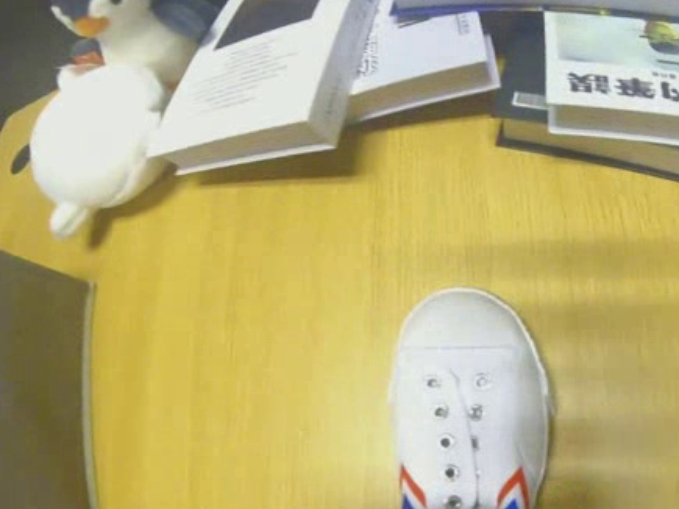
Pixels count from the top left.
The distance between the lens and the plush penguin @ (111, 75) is 0.42 metres.
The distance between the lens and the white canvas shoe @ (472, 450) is 0.23 metres.
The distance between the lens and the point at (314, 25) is 0.38 metres.
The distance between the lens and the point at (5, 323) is 0.35 metres.
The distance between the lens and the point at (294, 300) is 0.37 metres.
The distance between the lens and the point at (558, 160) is 0.35 metres.
